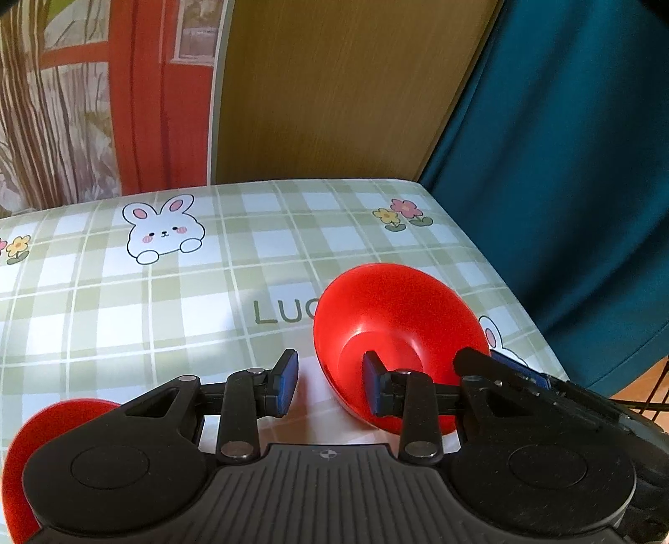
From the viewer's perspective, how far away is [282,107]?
28.5 cm

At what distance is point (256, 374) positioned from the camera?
0.100 m

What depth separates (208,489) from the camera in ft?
0.148

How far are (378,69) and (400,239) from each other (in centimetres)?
18.9

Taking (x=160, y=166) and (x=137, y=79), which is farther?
(x=160, y=166)

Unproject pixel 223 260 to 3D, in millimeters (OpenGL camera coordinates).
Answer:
(-83, 15, -232)

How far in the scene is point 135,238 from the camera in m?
0.222

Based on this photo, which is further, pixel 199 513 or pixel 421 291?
pixel 421 291

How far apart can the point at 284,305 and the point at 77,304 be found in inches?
6.14

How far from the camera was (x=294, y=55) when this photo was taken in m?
0.242

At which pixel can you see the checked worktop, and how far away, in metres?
(167,301), 0.195 metres

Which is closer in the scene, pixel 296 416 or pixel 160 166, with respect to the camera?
pixel 296 416

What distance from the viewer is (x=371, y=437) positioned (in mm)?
174

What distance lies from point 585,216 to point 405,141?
245 millimetres

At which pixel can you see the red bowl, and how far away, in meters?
(397, 331), 0.205 meters

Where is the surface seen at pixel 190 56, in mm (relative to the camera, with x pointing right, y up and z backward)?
(-124, 196, -202)

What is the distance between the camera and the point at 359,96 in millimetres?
301

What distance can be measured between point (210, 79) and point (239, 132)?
7.0 cm

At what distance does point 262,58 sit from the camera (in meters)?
0.234
